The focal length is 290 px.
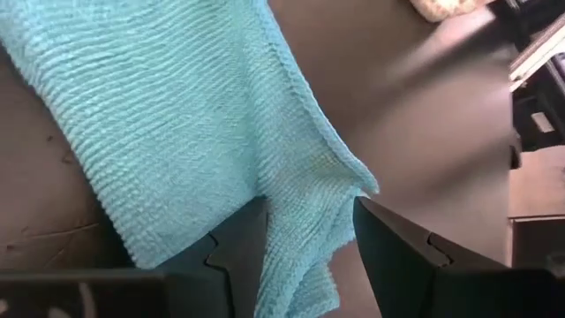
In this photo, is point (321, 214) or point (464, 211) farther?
point (464, 211)

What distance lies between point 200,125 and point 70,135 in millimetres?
41

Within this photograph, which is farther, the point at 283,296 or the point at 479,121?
the point at 479,121

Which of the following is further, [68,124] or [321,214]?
[321,214]

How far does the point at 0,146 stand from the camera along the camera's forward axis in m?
0.081

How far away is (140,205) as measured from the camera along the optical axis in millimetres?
92

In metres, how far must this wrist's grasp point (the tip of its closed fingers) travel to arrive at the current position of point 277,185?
0.019

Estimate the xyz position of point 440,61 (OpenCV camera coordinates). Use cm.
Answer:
(13.4, -8.7, 24.6)

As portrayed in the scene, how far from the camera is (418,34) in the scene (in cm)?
23.5

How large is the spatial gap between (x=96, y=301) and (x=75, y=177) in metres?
0.069

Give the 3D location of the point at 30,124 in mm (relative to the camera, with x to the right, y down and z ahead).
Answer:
(-77, -12, 86)

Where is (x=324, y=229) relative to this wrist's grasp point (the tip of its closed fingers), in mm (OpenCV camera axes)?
(7, 10, 13)

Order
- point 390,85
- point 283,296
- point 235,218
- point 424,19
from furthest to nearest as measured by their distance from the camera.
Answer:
1. point 424,19
2. point 390,85
3. point 283,296
4. point 235,218

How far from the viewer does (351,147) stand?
161 mm

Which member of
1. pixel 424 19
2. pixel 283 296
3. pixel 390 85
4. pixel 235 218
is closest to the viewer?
pixel 235 218

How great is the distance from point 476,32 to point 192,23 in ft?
1.072

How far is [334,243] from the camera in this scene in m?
0.127

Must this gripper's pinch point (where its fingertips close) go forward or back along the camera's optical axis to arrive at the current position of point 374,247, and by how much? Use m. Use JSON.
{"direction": "back", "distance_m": 0.023}

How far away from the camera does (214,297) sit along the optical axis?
0.169 ft

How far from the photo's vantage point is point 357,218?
100 millimetres

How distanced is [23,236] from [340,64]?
162 mm

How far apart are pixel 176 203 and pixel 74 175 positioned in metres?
0.032

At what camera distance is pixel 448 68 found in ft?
0.827

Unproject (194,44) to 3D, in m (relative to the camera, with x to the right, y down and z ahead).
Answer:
(-0.036, -0.047, 0.114)

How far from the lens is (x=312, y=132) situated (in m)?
0.123

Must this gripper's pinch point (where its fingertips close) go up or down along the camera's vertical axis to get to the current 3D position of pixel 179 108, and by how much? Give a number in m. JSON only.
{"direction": "up", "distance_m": 0.039}

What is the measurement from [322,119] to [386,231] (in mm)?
60
